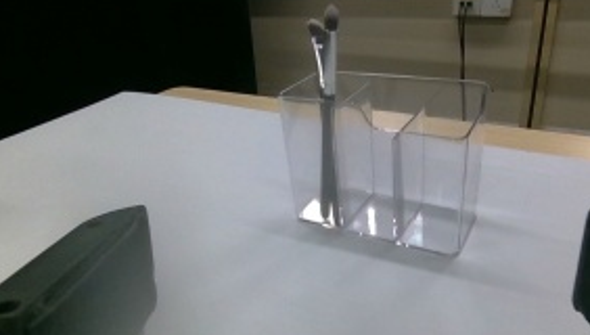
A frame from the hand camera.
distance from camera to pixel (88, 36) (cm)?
119.8 cm
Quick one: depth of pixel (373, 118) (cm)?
33.2 cm
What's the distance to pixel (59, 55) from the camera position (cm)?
114.8 cm
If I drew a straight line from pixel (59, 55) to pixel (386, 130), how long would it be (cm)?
109.9 cm
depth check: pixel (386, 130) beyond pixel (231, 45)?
no
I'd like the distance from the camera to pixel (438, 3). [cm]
141.7 cm
